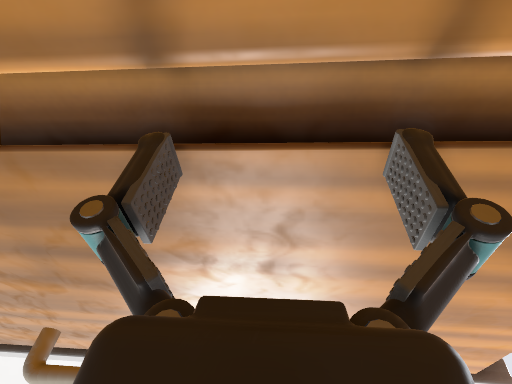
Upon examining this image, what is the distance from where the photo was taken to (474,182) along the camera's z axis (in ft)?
0.51

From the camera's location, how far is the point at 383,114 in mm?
150

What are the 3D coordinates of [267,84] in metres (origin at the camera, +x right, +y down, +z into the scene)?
(0.006, -0.053, 0.143)

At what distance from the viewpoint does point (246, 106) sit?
153 millimetres

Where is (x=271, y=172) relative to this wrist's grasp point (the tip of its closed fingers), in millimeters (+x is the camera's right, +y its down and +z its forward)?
(-2, 8, 26)

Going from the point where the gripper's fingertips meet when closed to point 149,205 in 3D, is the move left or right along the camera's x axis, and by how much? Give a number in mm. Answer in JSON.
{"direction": "left", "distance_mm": 51}

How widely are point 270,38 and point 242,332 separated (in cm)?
9.9

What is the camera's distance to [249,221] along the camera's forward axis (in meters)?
0.19

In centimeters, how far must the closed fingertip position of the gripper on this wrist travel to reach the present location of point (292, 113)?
3.1

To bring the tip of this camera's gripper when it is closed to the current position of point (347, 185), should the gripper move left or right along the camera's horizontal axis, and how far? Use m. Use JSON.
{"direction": "right", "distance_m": 0.040}

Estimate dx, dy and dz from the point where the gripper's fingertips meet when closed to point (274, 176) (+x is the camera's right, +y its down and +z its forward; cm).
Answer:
(0.0, 1.0, 2.8)

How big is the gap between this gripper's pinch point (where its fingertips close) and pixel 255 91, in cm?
3.6

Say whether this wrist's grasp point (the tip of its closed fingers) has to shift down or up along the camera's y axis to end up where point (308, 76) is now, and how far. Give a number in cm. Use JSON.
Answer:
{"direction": "up", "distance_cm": 3.7}

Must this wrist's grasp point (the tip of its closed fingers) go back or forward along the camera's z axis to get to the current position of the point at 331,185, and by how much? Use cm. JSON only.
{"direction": "forward", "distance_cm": 3.0}

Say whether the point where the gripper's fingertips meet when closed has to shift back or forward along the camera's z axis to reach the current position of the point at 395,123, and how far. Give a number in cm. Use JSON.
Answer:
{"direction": "forward", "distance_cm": 1.8}

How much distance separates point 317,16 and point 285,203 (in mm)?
102

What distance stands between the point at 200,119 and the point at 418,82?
0.11 m

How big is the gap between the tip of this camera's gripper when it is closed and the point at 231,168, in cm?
3.6

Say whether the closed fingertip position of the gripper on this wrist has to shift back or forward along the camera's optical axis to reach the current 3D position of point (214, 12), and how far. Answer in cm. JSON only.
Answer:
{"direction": "back", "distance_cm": 3.1}

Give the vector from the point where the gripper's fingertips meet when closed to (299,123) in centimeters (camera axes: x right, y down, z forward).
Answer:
(1.3, -1.9, 2.3)
